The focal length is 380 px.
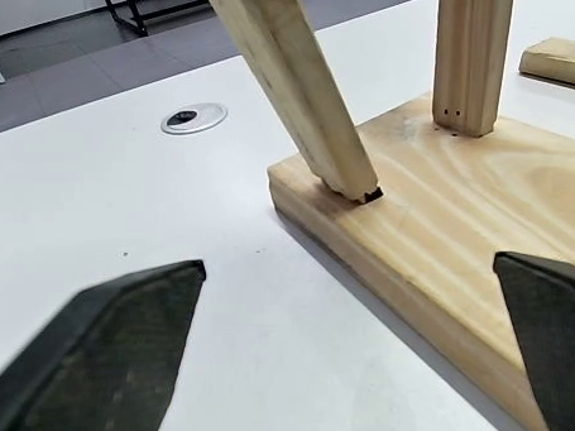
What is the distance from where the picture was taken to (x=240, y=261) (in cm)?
21.8

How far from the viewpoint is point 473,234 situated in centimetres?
16.4

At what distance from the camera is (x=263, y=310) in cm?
18.7

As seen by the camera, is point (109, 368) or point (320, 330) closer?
point (109, 368)

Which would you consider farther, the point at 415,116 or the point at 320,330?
the point at 415,116

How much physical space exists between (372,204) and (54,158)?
11.43 inches

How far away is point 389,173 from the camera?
0.21 meters

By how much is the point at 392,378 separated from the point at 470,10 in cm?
18.5

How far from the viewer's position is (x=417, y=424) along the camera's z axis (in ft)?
0.43

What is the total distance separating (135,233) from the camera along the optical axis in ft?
0.84

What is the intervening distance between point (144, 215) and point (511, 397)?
0.773 feet

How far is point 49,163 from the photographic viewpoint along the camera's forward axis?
1.135ft

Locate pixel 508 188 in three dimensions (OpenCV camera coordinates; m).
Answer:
(0.110, -0.013, 0.185)

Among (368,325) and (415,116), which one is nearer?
(368,325)

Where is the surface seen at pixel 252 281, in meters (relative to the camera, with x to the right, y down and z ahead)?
(-0.019, 0.035, 0.205)

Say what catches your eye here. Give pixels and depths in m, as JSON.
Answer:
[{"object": "fitted leg", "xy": [283, 54], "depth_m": 0.151}]

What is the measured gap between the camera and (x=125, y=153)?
0.34 m

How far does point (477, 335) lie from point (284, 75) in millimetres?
122
